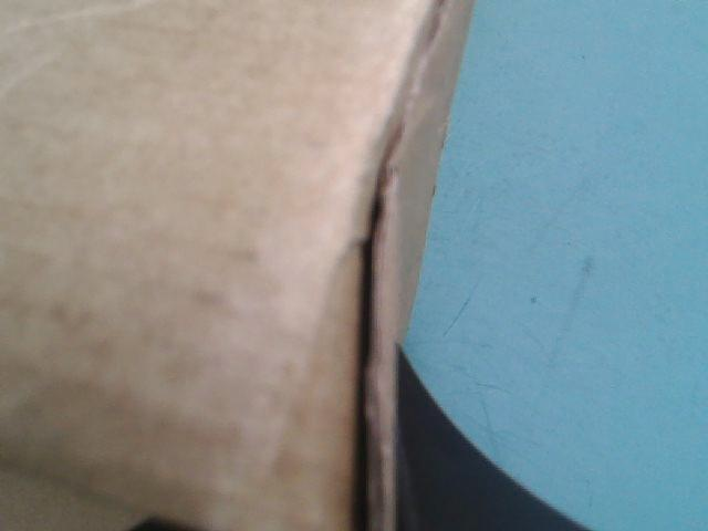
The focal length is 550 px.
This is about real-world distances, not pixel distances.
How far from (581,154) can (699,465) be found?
17.7 cm

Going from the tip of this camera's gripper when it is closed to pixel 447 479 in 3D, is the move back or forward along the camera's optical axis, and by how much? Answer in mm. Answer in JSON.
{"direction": "back", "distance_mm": 52}

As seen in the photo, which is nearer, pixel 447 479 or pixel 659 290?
pixel 447 479

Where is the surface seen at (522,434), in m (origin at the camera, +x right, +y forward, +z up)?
(0.087, 0.283, -0.100)

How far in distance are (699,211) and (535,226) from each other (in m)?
0.093

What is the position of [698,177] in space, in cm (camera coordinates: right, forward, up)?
(20.2, 32.3, 3.6)

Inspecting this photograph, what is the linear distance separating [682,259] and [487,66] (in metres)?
0.163

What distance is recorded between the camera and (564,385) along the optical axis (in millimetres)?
290

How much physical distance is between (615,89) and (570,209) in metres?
0.089

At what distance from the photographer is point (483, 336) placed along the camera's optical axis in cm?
30.0

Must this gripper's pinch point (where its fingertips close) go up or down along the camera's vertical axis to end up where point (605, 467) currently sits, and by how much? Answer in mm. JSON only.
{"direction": "down", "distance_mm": 82}

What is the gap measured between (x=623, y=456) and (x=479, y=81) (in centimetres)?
23.0

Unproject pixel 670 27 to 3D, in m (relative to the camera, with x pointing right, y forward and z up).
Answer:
(0.206, 0.357, 0.138)

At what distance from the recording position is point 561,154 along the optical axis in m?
0.332

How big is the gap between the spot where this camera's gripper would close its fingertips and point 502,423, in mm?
191

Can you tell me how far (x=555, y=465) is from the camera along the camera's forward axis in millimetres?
278

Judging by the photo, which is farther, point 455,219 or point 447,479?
point 455,219

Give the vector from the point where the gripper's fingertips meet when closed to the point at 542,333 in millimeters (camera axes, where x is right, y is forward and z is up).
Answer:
(102, 176, -19)

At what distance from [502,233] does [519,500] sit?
26.3cm

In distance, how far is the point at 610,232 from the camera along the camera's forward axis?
0.315 meters

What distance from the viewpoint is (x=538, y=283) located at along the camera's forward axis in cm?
30.8

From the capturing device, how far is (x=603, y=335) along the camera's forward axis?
0.297 metres

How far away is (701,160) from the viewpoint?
1.069 ft

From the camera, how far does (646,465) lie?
27.6cm
